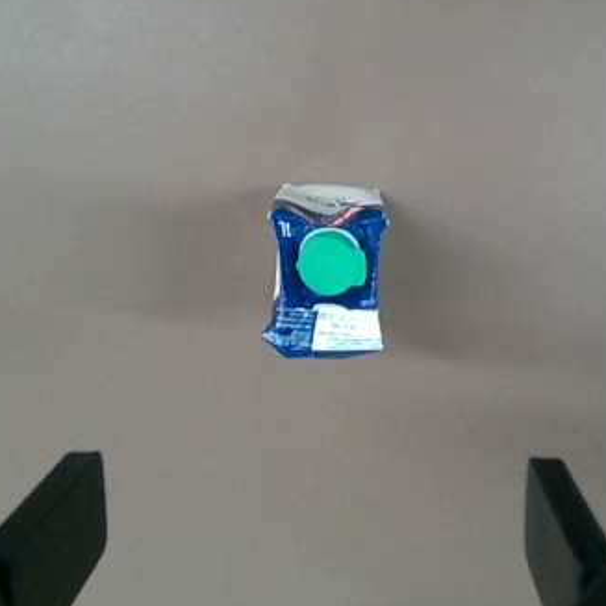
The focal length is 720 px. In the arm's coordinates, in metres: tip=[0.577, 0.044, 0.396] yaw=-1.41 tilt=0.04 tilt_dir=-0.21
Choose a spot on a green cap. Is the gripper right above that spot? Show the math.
Green cap: pixel (330, 265)
Going straight down, the gripper lands at: (338, 303)
Error right in the picture ≈ -0.003 m
Error up in the picture ≈ 0.020 m
Picture right, in the arm's axes = (cos(yaw), sin(yaw)) = (cos(-1.41), sin(-1.41)) = (0.160, -0.987)
Picture up, in the arm's axes = (-sin(yaw), cos(yaw)) = (0.987, 0.160)
Move = error right × picture right + error up × picture up = -0.003 × (0.160, -0.987) + 0.020 × (0.987, 0.160) = (0.019, 0.006) m
Target = tip + move = (0.577, 0.044) + (0.019, 0.006) = (0.596, 0.050) m
Distance to move = √(0.019² + 0.006²) = 0.01992 m
Lined up (within 0.02 m)? 0.01992 < 0.02, so yes
